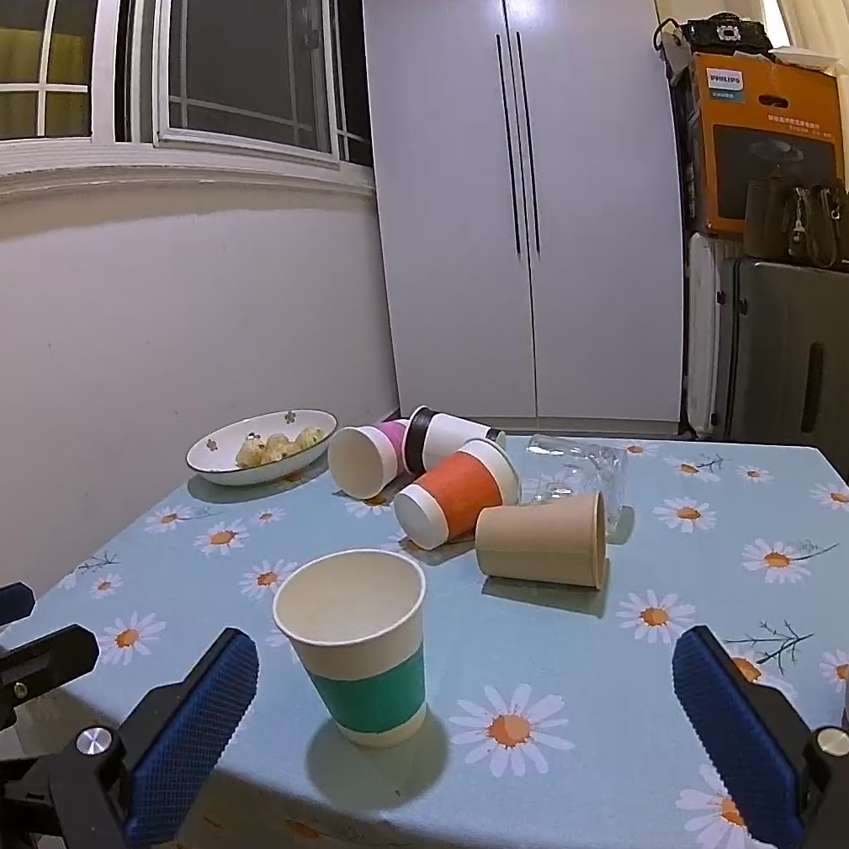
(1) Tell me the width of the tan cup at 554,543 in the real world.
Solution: About 5.3 cm
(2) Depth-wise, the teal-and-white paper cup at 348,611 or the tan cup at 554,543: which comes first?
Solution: The teal-and-white paper cup
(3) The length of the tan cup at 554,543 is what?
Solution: About 9.1 cm
